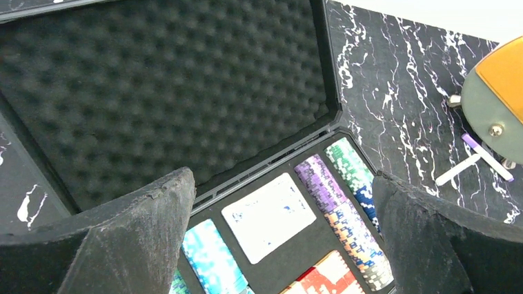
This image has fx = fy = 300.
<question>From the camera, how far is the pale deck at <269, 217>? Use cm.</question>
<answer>33.4</answer>
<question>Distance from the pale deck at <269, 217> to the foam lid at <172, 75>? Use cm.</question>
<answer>18.1</answer>
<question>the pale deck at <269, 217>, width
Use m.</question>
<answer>0.088</answer>
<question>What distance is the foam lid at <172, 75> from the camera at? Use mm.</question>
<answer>296</answer>
